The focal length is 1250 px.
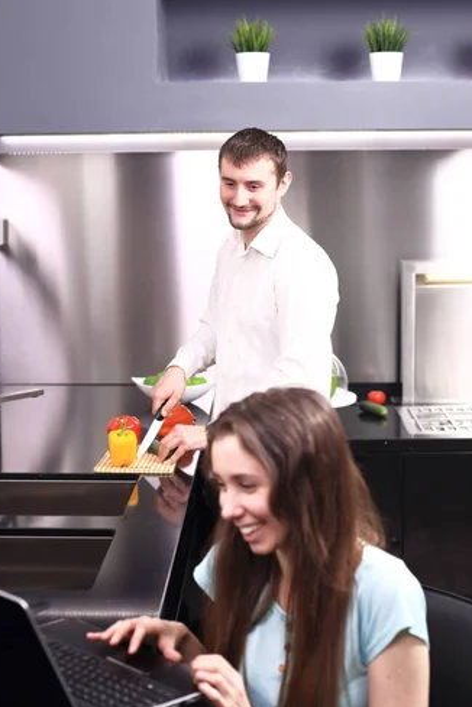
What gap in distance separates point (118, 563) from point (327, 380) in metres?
0.95

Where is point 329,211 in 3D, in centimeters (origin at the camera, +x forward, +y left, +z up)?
(402, -30, 46)

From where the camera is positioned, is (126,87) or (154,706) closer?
(154,706)

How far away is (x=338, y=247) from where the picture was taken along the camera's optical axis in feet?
13.3

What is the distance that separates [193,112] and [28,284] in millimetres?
799

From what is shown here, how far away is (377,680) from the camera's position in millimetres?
1537

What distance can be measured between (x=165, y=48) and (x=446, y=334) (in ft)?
4.20

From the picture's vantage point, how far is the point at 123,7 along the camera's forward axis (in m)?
3.70

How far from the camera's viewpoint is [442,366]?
12.9ft

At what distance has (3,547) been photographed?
2.40 m

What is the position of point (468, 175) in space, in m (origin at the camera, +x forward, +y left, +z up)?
(3.99, -0.74, 0.57)

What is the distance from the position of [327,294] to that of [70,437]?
2.57ft

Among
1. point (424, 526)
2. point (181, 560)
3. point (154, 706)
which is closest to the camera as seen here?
point (154, 706)

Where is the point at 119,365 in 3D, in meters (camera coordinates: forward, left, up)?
(4.07, 0.38, -0.04)

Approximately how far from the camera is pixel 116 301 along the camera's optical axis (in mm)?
4053

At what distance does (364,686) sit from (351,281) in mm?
2541

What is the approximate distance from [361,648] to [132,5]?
2.57 metres

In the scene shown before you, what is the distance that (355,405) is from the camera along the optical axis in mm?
3880

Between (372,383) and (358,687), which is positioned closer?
(358,687)

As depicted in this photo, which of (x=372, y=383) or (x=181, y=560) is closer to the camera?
(x=181, y=560)

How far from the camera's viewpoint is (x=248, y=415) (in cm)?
160

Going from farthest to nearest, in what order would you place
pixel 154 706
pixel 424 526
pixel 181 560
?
1. pixel 424 526
2. pixel 181 560
3. pixel 154 706

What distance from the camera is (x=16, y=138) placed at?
159 inches
